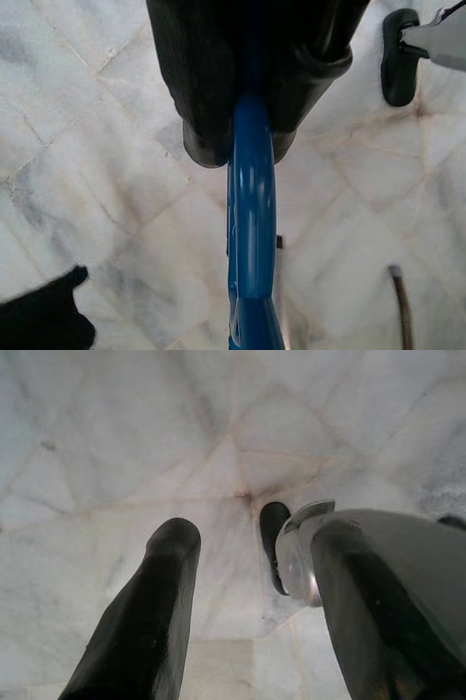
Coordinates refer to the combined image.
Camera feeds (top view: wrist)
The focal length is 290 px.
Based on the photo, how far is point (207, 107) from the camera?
0.068 m

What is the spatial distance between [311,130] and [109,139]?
439 mm

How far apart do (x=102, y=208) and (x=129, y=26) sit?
15.63 inches

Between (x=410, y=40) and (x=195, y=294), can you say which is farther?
(x=195, y=294)

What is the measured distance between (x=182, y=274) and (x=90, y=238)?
0.751 feet

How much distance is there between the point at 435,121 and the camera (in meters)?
0.622

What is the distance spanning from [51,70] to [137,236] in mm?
403

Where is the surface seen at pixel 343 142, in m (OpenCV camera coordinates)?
(0.238, -0.078, 0.628)

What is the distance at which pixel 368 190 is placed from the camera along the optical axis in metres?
0.642

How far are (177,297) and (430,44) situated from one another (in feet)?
2.331

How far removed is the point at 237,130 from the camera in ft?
0.213

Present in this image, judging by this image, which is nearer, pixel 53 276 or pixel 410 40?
pixel 410 40

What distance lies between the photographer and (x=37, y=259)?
0.677 metres

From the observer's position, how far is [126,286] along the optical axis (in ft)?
2.244

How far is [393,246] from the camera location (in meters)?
0.661

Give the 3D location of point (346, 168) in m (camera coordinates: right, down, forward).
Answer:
(0.249, -0.020, 0.635)

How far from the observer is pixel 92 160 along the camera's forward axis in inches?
25.27

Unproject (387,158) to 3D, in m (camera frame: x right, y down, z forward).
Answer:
(0.338, -0.044, 0.633)

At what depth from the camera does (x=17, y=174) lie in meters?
0.650

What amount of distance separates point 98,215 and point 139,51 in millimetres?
372
